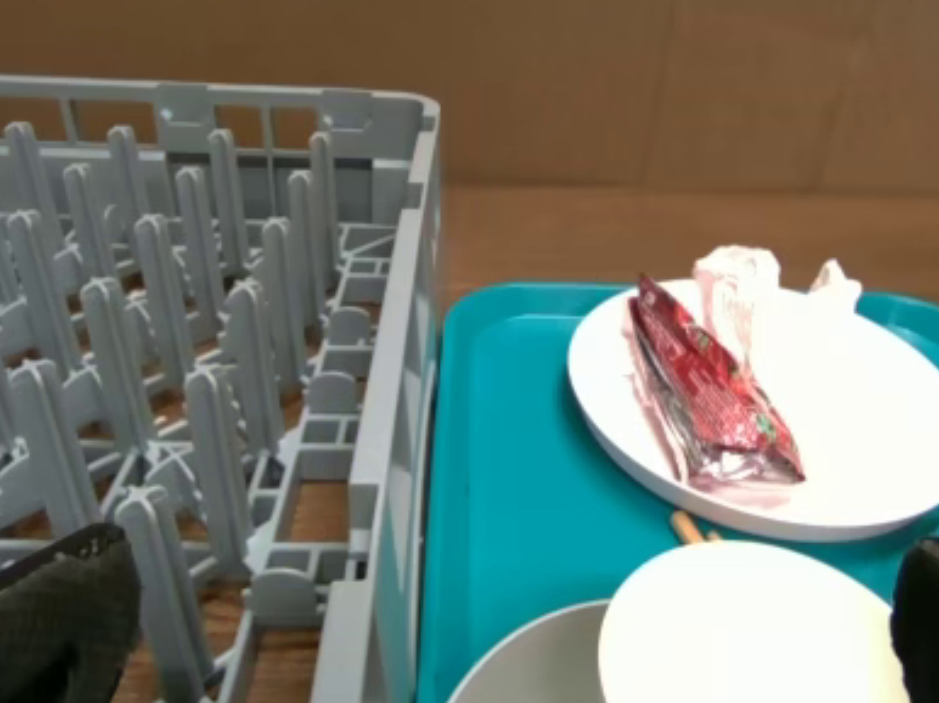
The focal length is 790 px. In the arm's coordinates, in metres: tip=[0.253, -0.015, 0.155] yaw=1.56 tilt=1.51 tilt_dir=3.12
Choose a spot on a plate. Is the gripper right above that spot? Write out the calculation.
Plate: pixel (867, 400)
Where the gripper would land: below the picture
Error right in the picture ≈ 0.188 m
Error up in the picture ≈ 0.253 m
Picture right, in the arm's axes = (cos(yaw), sin(yaw)) = (cos(1.56), sin(1.56)) = (0.011, 1.000)
Picture up, in the arm's axes = (-sin(yaw), cos(yaw)) = (-1.000, 0.011)
Move = error right × picture right + error up × picture up = 0.188 × (0.011, 1.000) + 0.253 × (-1.000, 0.011) = (-0.251, 0.191) m
New position = tip + move = (0.253, -0.015) + (-0.251, 0.191) = (0.002, 0.176) m
Length of the move = √((-0.251)² + 0.191²) = 0.315 m
Lined up (within 0.02 m)? 0.315 ≥ 0.02, so no
